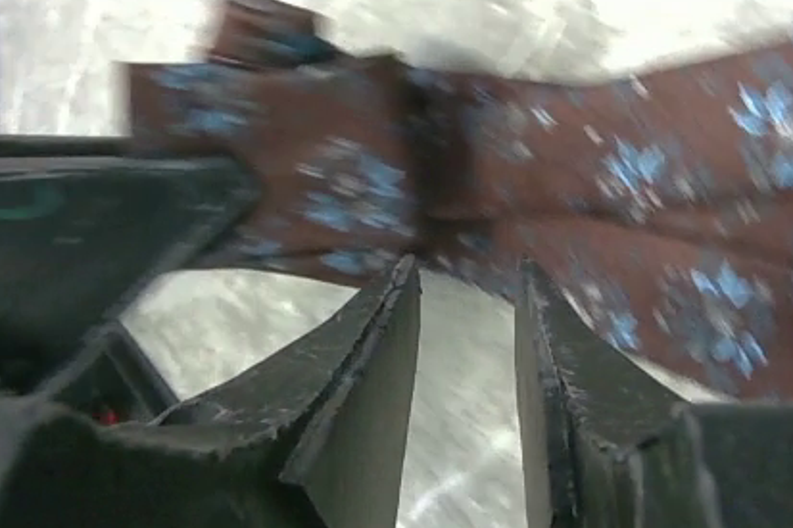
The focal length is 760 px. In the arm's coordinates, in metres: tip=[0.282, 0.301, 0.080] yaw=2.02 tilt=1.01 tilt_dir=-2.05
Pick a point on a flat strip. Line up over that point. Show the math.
Flat strip: at (724, 185)
Spot straight below the gripper: (640, 232)
Gap right in the picture ≈ 0.023 m
Gap up in the picture ≈ 0.015 m
Picture right, in the arm's axes = (cos(yaw), sin(yaw)) = (cos(2.02), sin(2.02)) = (-0.434, 0.901)
Picture up, in the arm's axes = (-sin(yaw), cos(yaw)) = (-0.901, -0.434)
Move = gap right × picture right + gap up × picture up = 0.023 × (-0.434, 0.901) + 0.015 × (-0.901, -0.434) = (-0.023, 0.014) m
Goal = tip + move = (0.282, 0.301) + (-0.023, 0.014) = (0.259, 0.315) m
Length of the move = √((-0.023)² + 0.014²) = 0.027 m
Lined up before moving (within 0.02 m)? 0.027 ≥ 0.02, so no
